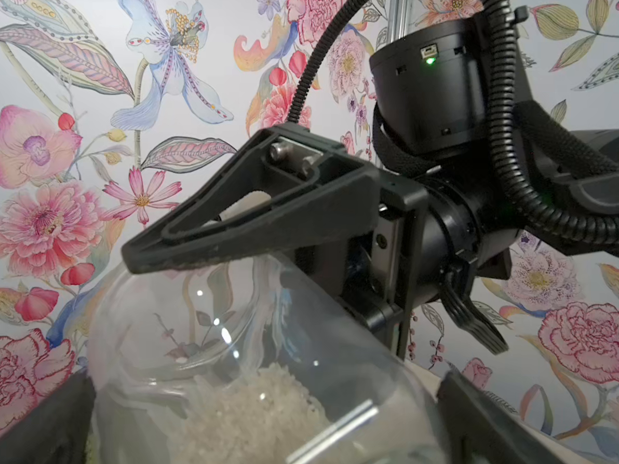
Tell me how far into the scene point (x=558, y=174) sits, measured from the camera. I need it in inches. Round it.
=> 7
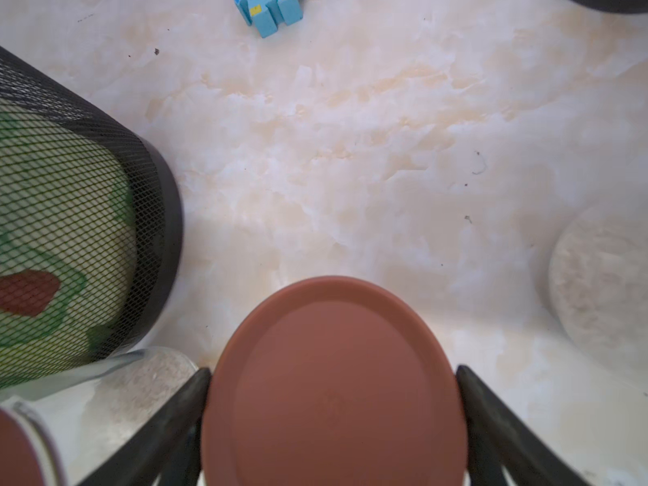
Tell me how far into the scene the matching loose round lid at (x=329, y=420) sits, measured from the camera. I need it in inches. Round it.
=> 3
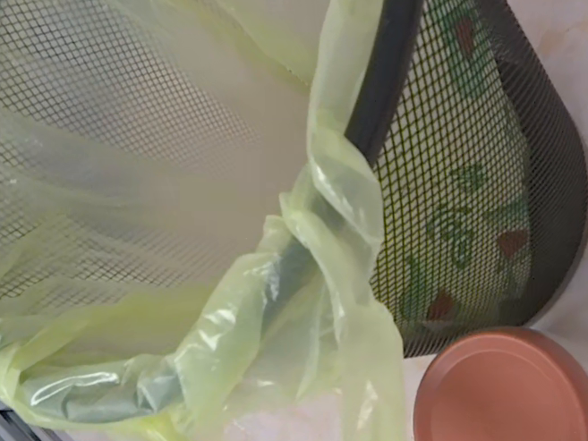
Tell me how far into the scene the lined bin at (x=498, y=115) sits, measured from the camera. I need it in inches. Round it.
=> 9
